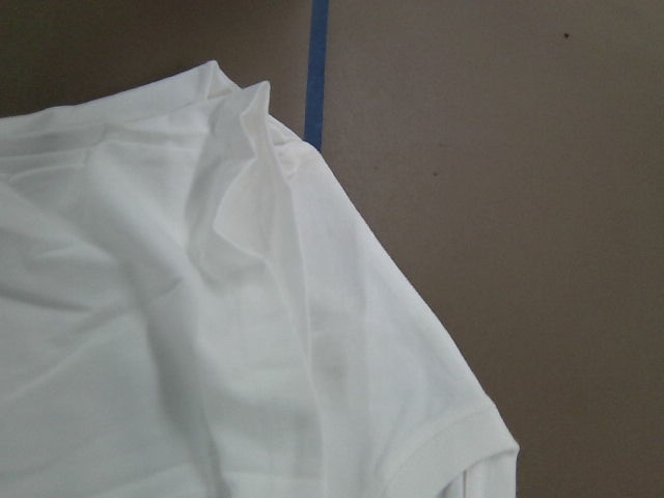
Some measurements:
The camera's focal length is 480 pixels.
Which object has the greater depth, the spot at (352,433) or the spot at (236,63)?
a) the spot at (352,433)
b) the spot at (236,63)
b) the spot at (236,63)
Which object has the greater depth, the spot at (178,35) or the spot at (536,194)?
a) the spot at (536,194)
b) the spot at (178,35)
a) the spot at (536,194)
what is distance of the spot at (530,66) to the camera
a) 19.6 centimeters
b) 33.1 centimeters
b) 33.1 centimeters
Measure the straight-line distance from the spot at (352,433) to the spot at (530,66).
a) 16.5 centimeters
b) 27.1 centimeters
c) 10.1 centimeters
b) 27.1 centimeters
